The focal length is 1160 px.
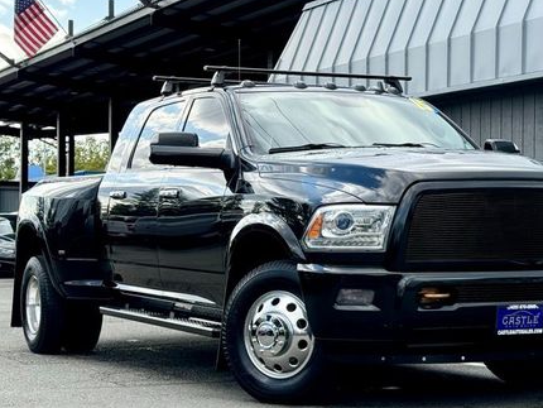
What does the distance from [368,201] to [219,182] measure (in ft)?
4.99

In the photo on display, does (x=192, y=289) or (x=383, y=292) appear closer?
(x=383, y=292)

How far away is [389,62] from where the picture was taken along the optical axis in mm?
17535

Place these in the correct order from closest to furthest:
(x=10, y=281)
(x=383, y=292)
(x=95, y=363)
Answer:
(x=383, y=292) → (x=95, y=363) → (x=10, y=281)

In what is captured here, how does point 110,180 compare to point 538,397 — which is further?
point 110,180

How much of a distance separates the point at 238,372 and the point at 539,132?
29.8 feet

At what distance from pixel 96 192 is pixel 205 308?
2.07 m

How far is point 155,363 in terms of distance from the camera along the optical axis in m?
9.53

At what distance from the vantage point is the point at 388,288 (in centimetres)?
643

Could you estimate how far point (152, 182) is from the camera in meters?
8.63

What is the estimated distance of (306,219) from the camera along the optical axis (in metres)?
6.74

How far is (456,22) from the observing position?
636 inches

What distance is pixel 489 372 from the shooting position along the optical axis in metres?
8.82

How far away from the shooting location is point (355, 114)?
8.27 m

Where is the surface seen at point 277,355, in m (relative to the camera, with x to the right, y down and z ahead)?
(0.03, 0.91, 6.95)

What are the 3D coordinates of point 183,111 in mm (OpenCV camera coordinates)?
(-667, -701, 8867)

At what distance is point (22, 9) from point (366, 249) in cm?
2623

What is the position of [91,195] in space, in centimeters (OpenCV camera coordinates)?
(-148, -7, 960)

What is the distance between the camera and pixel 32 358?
32.4 feet

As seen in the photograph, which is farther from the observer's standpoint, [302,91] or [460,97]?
[460,97]

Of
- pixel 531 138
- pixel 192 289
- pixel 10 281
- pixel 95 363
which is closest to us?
pixel 192 289

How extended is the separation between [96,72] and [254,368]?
90.5 ft

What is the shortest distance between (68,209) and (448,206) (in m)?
4.16
